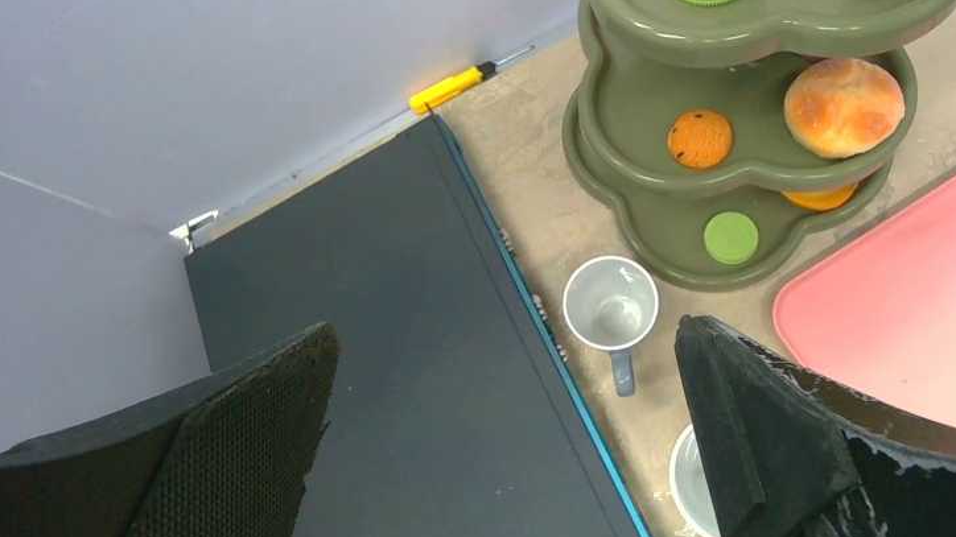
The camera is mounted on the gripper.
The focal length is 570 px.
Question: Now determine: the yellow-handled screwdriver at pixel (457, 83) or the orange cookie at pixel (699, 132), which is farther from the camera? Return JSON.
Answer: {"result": "yellow-handled screwdriver"}

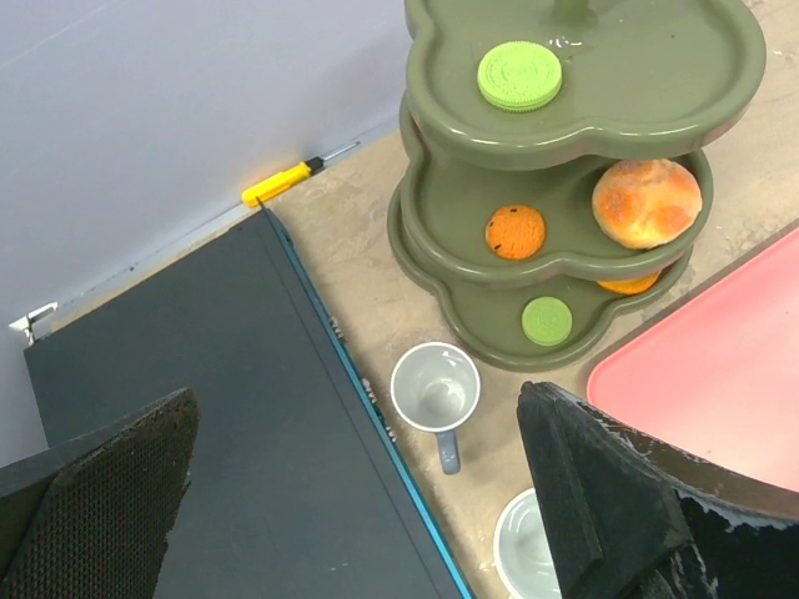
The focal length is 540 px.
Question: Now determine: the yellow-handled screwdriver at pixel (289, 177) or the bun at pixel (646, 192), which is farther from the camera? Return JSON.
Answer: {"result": "yellow-handled screwdriver"}

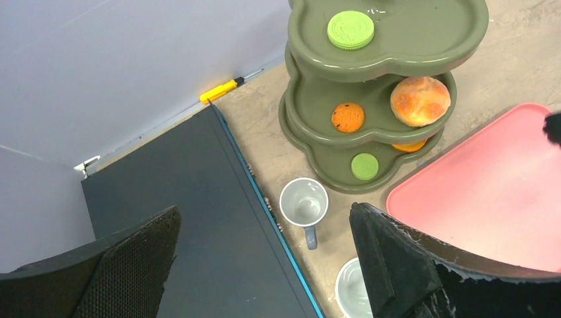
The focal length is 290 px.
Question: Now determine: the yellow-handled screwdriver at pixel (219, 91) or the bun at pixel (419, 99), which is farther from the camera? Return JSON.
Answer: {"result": "yellow-handled screwdriver"}

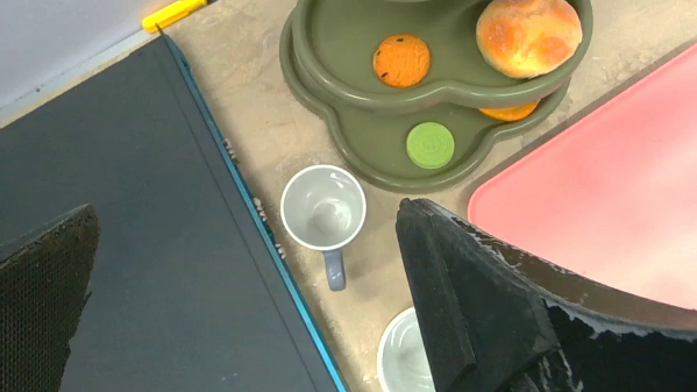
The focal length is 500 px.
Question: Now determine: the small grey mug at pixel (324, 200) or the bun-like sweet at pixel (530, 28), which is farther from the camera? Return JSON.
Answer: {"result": "small grey mug"}

